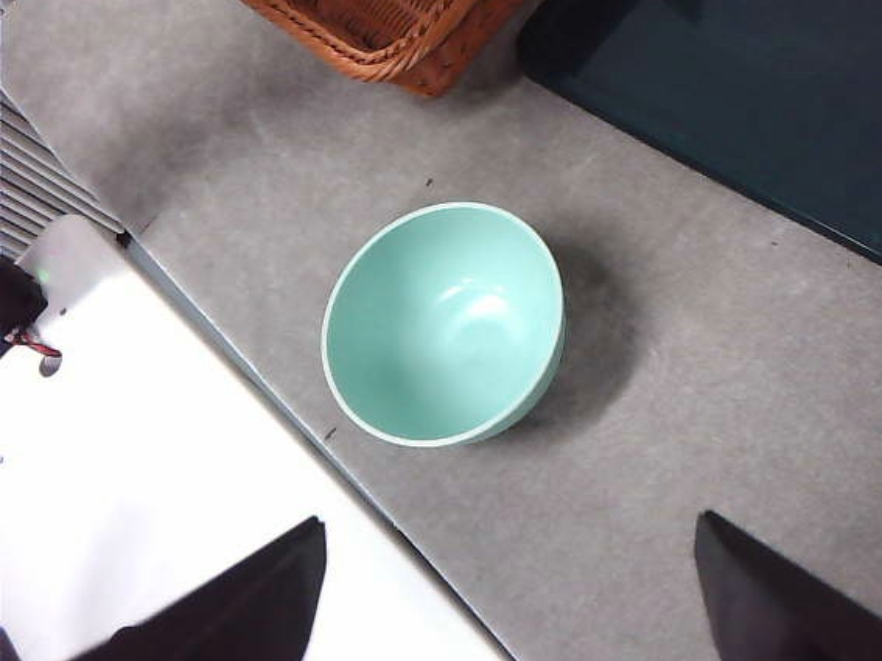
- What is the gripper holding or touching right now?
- Nothing
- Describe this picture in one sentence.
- An empty mint-green bowl sits on a grey surface, with part of a brown basket and a dark tray behind it and two dark gripper fingers at the bottom.
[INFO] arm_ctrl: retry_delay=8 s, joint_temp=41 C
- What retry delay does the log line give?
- 8 s
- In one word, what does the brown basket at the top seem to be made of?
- Wicker
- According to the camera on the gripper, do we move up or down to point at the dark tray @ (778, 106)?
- up
